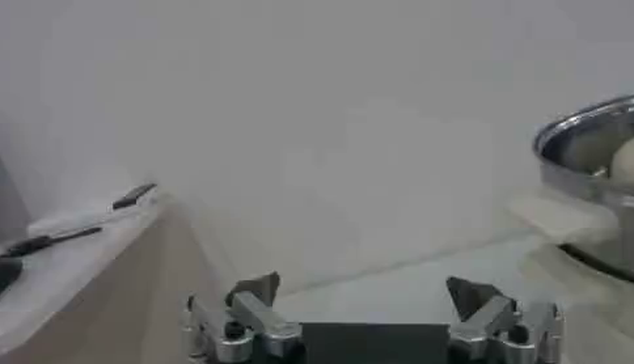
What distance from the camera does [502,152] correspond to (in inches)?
24.88

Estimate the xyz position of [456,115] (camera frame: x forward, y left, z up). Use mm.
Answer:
(622, -206, 97)

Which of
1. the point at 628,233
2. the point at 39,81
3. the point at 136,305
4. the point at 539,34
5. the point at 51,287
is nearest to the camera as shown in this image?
the point at 628,233

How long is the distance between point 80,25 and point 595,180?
26.30 inches

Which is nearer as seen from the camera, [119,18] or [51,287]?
[51,287]

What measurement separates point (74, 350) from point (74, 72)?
1.593 feet

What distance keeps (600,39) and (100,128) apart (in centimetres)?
73.9

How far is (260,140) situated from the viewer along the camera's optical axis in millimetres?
657

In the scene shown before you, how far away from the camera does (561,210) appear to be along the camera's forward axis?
31.1cm

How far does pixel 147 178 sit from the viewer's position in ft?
2.256

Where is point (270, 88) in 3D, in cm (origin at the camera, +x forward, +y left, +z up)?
(63.3, 6.7, 13.6)

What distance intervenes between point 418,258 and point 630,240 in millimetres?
422

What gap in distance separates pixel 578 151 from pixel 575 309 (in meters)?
0.186

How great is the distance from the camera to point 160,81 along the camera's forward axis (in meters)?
0.643

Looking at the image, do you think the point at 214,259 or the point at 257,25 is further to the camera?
the point at 214,259

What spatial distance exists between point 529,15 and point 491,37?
0.058m

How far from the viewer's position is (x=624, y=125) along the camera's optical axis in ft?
1.424

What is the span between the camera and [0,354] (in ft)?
1.205

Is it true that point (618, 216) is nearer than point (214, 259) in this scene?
Yes

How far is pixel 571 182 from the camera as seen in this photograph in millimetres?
311

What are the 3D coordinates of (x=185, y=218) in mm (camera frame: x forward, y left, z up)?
(702, 208, -57)

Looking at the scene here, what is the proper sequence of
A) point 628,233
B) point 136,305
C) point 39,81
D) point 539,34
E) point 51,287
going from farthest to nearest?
point 136,305 > point 39,81 > point 539,34 > point 51,287 > point 628,233

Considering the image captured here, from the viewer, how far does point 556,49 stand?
0.584 meters
